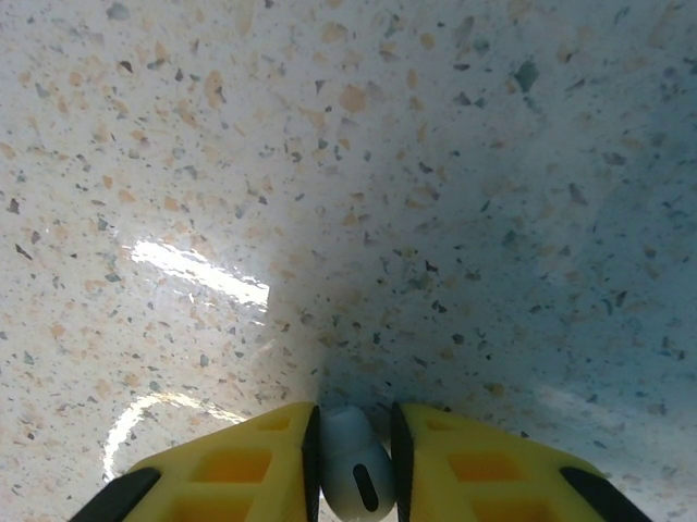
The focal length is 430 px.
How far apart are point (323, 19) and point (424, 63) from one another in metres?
0.02

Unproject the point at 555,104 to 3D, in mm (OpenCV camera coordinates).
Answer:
(32, -25, 66)

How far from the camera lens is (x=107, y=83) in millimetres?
75

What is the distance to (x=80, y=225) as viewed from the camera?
8.6cm

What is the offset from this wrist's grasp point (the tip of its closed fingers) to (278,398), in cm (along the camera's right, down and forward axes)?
(-1.7, -0.5, 0.1)

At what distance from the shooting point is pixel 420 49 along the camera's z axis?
66mm

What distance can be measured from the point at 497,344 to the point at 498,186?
0.100ft

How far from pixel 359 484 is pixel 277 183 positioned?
5.9 cm

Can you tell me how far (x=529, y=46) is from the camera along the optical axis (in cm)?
6.3

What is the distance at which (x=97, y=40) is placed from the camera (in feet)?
0.24

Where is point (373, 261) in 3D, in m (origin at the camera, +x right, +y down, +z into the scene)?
(0.004, -0.001, 0.079)

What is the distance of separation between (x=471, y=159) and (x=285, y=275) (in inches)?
1.58

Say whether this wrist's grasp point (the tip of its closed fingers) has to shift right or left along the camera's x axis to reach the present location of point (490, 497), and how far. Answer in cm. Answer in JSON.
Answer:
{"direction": "right", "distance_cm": 1.7}

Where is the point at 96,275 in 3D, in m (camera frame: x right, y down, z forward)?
(-0.054, 0.002, 0.090)

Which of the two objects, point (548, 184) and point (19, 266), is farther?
point (19, 266)

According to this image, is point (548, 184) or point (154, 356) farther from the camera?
point (154, 356)

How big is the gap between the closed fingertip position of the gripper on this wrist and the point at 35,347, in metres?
0.08

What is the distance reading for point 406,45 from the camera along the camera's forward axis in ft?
0.22

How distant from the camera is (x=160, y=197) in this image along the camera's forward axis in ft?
0.27

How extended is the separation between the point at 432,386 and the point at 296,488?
0.119 ft

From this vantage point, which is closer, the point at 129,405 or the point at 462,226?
the point at 462,226

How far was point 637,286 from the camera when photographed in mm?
74

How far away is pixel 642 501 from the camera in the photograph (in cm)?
9.0

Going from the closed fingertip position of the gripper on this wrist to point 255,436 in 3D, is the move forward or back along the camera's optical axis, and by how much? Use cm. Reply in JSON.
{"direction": "back", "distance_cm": 2.0}

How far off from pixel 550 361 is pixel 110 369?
0.10 metres
